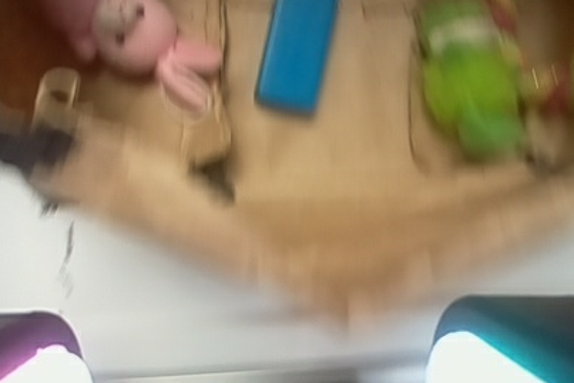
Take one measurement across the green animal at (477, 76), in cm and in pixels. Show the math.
Actual span ≈ 4.2 cm
Opposite edges: (423, 84), (516, 71)
Span in pixels = sqrt((516 - 423)^2 + (84 - 71)^2) = 94 px
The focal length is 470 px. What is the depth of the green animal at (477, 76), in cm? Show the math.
Depth = focal length * actual span / span in pixels = 470 * 4.2 / 94 = 21.0 cm
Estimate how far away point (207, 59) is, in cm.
22.5
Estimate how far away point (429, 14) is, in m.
0.226
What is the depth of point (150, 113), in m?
0.253
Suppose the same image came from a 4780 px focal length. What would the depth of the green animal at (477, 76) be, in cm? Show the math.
Depth = focal length * actual span / span in pixels = 4780 * 4.2 / 94 = 213.6 cm
